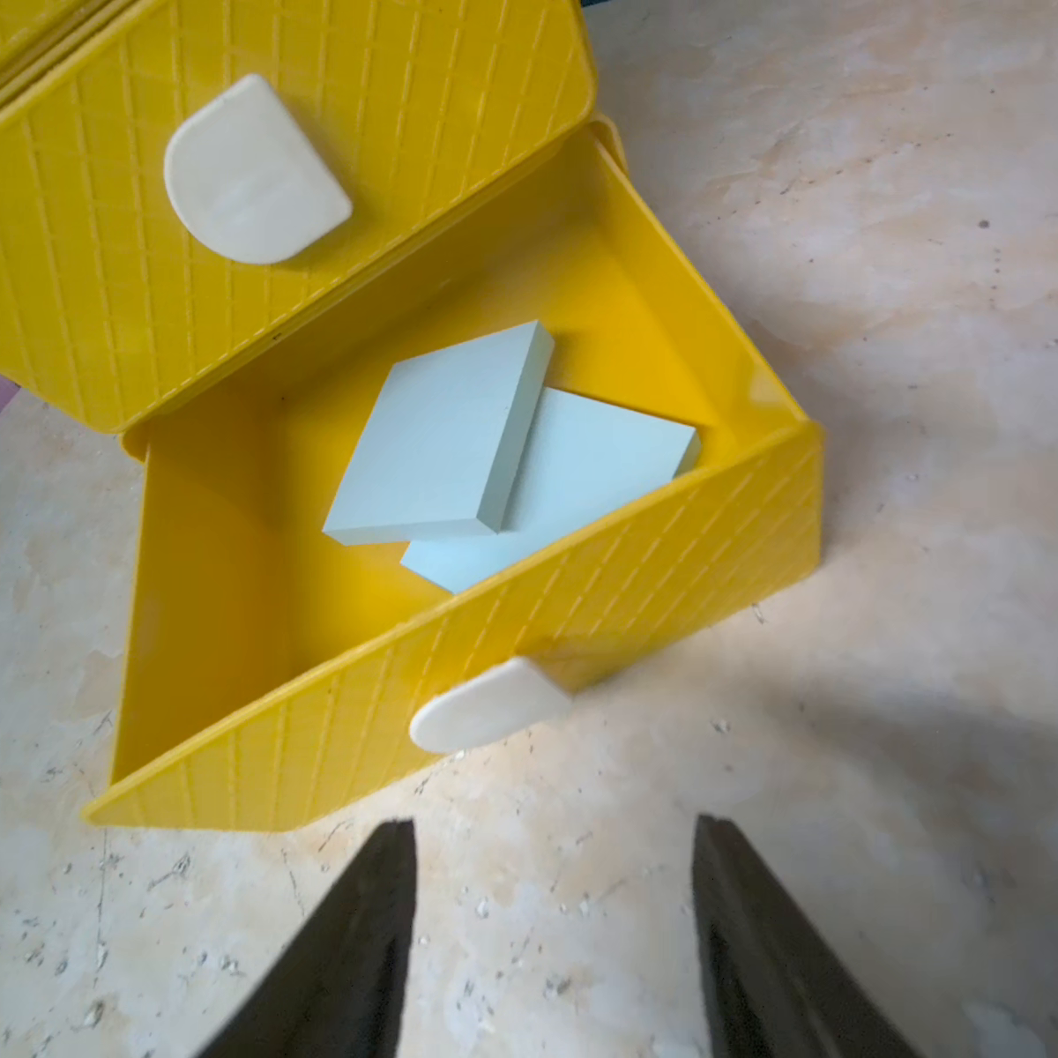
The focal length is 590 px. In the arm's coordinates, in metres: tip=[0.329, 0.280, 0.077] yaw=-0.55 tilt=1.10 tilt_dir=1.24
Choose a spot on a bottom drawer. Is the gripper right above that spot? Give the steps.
Bottom drawer: at (624, 596)
Going straight down, the gripper lands at: (642, 884)
Error right in the picture ≈ 0.012 m (measured in the arm's xy plane; from this camera angle, the point appears left of the landing spot)
Error up in the picture ≈ 0.052 m
Picture right, in the arm's axes = (cos(yaw), sin(yaw)) = (cos(-0.55), sin(-0.55)) = (0.853, -0.523)
Picture up, in the arm's axes = (-sin(yaw), cos(yaw)) = (0.523, 0.853)
Move = error right * picture right + error up * picture up = 0.012 * (0.853, -0.523) + 0.052 * (0.523, 0.853) = (0.037, 0.038) m
Target = tip + move = (0.329, 0.280) + (0.037, 0.038) = (0.366, 0.318) m
Distance to move = sqrt(0.037^2 + 0.038^2) = 0.053 m
Lined up (within 0.02 m)? 0.053 >= 0.02, so no
